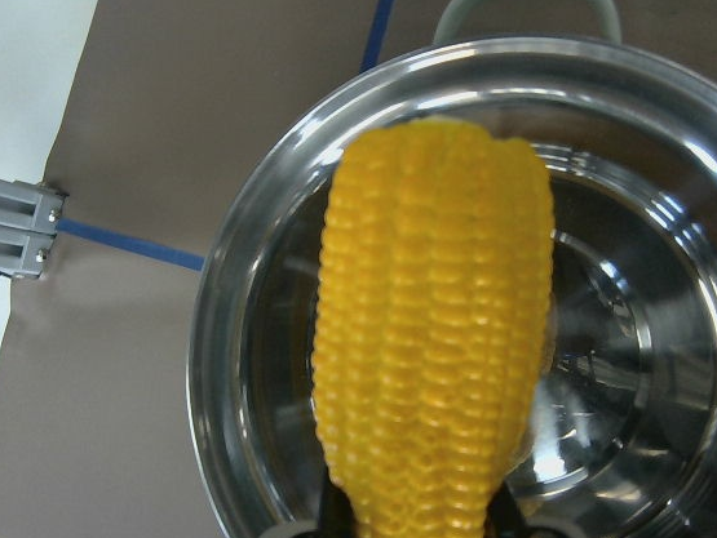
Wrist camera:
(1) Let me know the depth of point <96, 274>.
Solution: 44 centimetres
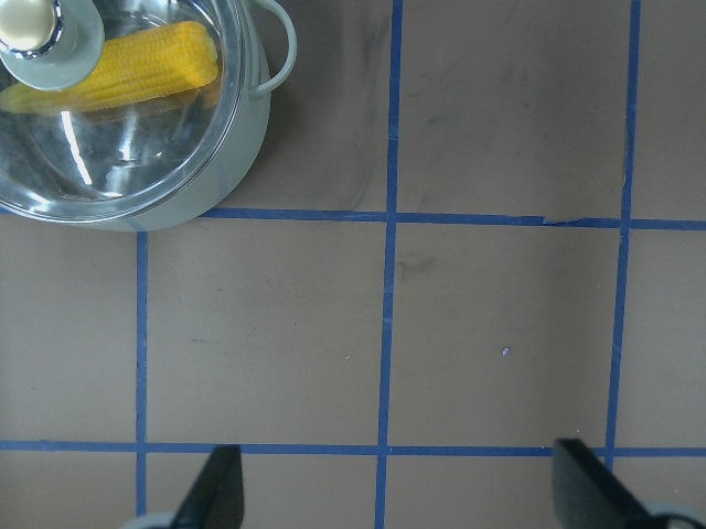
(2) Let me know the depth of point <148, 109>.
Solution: 43 centimetres
